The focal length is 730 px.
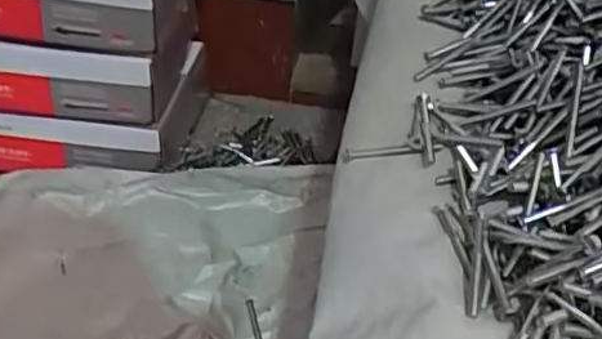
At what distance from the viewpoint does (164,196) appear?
105.5cm

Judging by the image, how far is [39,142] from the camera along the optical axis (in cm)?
116.7

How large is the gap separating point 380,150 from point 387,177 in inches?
1.08

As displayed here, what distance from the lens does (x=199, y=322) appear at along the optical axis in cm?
90.8

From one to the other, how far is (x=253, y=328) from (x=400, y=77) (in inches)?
16.86

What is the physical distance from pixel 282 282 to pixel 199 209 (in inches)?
6.84

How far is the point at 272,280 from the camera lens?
97.7cm

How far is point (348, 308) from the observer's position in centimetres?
49.7

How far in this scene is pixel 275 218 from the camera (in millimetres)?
1069

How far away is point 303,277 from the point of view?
0.980 meters

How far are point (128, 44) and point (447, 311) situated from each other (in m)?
0.696

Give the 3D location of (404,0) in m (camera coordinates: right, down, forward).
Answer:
(0.119, -0.195, 0.853)

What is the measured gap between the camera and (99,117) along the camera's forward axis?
1129mm

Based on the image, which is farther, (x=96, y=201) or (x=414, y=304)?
(x=96, y=201)

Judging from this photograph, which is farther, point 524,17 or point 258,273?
point 258,273

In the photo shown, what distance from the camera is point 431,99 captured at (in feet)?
2.160

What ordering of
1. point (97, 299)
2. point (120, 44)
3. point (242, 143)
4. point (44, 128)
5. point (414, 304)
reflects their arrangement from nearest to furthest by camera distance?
point (414, 304) → point (97, 299) → point (120, 44) → point (44, 128) → point (242, 143)

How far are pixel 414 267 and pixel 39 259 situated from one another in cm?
65.2

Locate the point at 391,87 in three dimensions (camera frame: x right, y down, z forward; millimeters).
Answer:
(83, -76, 680)

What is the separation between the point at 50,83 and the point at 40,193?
178mm

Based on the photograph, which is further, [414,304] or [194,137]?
[194,137]

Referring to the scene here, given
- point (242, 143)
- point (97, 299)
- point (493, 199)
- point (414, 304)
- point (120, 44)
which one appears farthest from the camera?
point (242, 143)

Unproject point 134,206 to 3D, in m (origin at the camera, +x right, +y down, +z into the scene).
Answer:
(-0.235, 0.053, 1.034)
